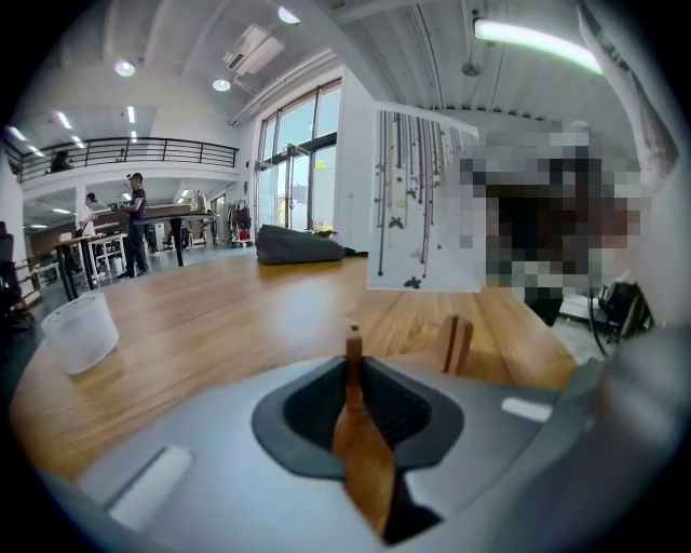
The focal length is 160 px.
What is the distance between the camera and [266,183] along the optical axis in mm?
4077

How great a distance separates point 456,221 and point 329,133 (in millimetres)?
4206

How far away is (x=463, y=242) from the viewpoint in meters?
0.12

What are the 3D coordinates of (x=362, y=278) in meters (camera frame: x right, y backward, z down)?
(0.037, -0.431, 0.005)

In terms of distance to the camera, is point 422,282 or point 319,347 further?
point 319,347

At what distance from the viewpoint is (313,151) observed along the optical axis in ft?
10.73

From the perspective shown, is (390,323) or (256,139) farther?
(256,139)

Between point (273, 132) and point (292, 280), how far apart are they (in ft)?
19.40

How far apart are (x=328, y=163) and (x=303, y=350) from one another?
397.4 centimetres

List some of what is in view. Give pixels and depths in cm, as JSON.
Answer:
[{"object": "holder", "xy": [353, 372], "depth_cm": 8.4}, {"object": "card", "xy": [424, 199], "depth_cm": 11.2}]

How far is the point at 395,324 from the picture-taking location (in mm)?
222

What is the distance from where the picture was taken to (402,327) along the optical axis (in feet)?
0.70

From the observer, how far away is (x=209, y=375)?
11.0cm

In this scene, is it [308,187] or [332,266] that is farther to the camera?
[308,187]

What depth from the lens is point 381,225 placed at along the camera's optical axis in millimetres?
116

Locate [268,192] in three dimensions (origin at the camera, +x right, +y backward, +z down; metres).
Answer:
(-2.319, -4.147, -2.420)

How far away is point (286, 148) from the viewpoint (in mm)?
2948

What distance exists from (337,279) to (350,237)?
268.9 centimetres
